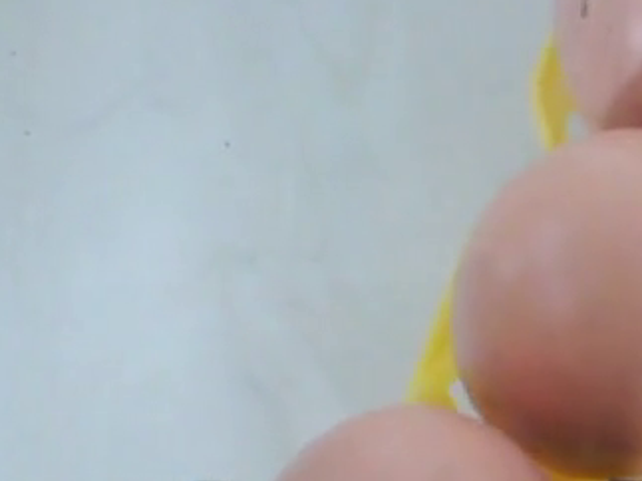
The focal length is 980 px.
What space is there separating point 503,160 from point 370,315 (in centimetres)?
4.2

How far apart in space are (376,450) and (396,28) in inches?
5.49

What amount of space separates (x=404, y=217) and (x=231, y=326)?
44 mm

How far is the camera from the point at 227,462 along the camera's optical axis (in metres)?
0.200

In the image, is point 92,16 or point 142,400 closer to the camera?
point 142,400

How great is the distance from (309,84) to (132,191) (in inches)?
1.91

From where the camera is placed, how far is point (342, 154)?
21.7cm

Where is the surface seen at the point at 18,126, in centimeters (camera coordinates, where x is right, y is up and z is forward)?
(-7.5, 2.8, 25.9)

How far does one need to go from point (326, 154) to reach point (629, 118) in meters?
0.098

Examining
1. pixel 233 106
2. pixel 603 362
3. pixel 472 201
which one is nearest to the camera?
pixel 603 362

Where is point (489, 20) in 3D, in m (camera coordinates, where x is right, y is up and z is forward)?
(0.037, 0.048, 0.215)

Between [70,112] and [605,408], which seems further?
[70,112]

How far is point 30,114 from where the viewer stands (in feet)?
0.849

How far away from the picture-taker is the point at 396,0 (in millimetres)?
227

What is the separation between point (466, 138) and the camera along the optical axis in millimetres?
206

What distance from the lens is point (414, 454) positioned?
10.3 cm

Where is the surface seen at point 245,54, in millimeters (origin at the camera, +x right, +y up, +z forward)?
(-18, 44, 239)

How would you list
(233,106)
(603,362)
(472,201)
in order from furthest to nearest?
(233,106), (472,201), (603,362)

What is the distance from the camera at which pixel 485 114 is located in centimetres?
20.6

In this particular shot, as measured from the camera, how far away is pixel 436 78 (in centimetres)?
21.5

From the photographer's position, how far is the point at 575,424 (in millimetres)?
111

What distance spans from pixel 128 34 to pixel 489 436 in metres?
0.179

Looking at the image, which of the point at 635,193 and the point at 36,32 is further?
the point at 36,32
